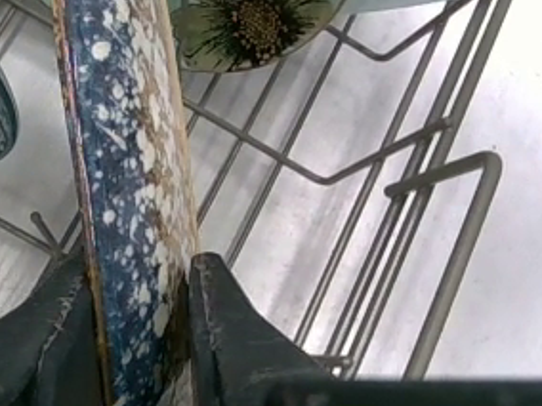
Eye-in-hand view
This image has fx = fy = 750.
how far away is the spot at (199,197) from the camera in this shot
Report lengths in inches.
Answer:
17.1 in
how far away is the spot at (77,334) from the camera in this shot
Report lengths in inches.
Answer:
3.9 in
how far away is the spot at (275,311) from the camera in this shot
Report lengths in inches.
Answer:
17.4 in
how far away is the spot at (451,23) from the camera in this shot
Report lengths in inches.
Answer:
20.6 in
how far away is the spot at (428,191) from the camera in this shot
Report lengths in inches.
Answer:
12.4 in
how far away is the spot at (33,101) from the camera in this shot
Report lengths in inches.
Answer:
16.3 in
